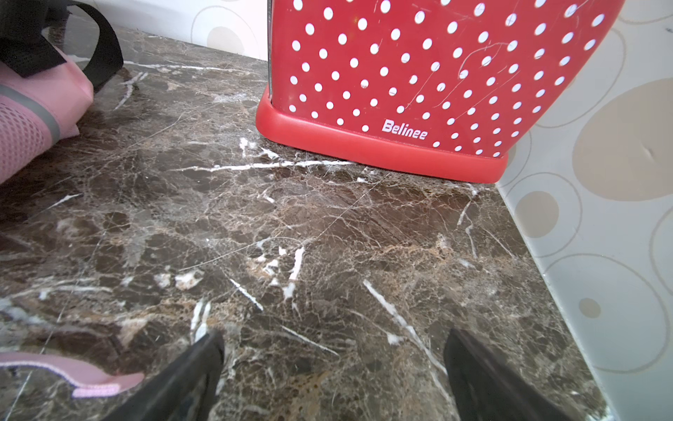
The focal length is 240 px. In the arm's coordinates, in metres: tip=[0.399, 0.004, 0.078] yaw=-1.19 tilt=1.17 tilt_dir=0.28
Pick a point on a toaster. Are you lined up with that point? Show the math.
Toaster: at (400, 73)
Going straight down, the gripper lands at: (312, 369)
Offset right in the image ≈ 0.044 m
Offset up in the image ≈ 0.173 m
Image right, in the arm's axes = (cos(yaw), sin(yaw)) = (cos(-1.19), sin(-1.19)) = (0.372, -0.928)
Image up, in the arm's axes = (-sin(yaw), cos(yaw)) = (0.928, 0.372)
Move = offset right · image right + offset up · image up = 0.044 · (0.372, -0.928) + 0.173 · (0.928, 0.372) = (0.177, 0.024) m
New position = tip + move = (0.399, 0.004) + (0.177, 0.024) = (0.576, 0.028) m
Distance to move = √(0.177² + 0.024²) = 0.179 m
Lined up (within 0.02 m)? 0.179 ≥ 0.02, so no
